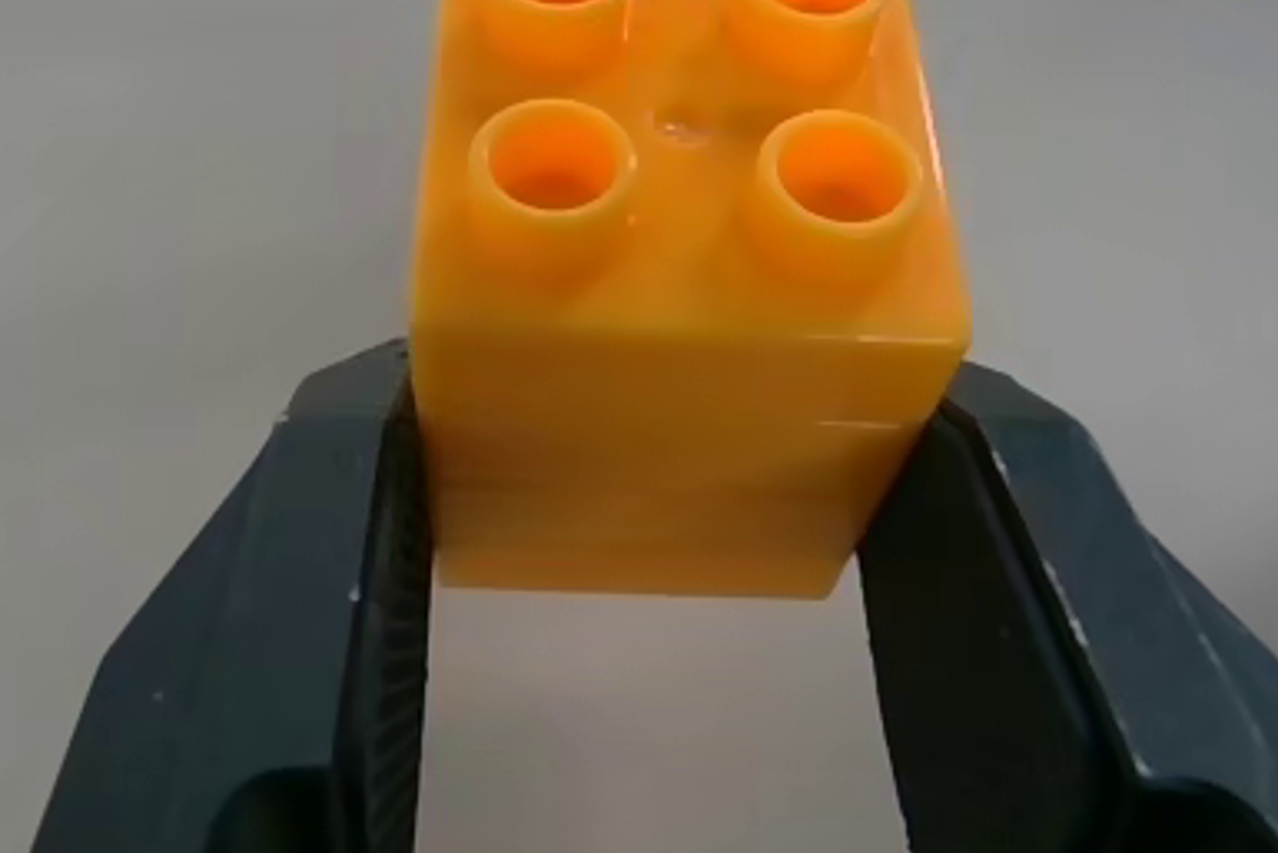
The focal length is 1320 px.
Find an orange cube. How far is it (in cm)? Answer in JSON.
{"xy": [692, 313], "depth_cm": 7.6}
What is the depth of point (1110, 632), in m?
0.064
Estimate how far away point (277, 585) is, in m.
0.068
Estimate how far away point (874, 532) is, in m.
0.090
